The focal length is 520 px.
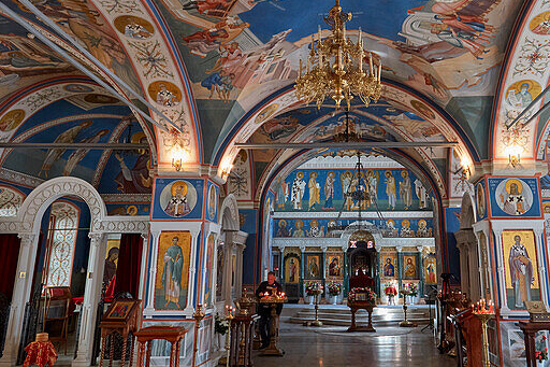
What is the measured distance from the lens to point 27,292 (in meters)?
12.2

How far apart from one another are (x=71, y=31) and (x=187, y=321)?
587 centimetres

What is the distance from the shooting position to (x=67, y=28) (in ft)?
30.7

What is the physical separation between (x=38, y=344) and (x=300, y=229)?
18.2 metres

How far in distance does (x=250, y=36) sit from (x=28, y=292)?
745cm

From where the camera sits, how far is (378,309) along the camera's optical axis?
26022 mm

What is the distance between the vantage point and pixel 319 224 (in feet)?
94.3

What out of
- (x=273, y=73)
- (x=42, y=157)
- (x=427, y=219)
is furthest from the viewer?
(x=427, y=219)

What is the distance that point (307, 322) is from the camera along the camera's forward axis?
21.8 meters

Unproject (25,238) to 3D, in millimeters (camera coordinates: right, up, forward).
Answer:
(-5290, -1079, 12192)

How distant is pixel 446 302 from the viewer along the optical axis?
14.1m

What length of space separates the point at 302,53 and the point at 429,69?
8.84ft

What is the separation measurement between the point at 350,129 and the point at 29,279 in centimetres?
915

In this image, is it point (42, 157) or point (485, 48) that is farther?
point (42, 157)

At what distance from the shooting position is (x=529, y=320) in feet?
32.2

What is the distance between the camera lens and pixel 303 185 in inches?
1146

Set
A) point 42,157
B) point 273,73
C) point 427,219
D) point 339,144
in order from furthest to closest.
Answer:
point 427,219 → point 42,157 → point 339,144 → point 273,73

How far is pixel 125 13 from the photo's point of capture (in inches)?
334

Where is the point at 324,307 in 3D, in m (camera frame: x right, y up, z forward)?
(2.64, -5.97, 26.80)

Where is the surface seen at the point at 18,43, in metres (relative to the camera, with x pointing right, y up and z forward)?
(-5.29, 2.99, 11.29)

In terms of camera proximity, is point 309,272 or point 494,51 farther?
point 309,272

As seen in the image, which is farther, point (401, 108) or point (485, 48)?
point (401, 108)

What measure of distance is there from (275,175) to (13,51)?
10.9 meters
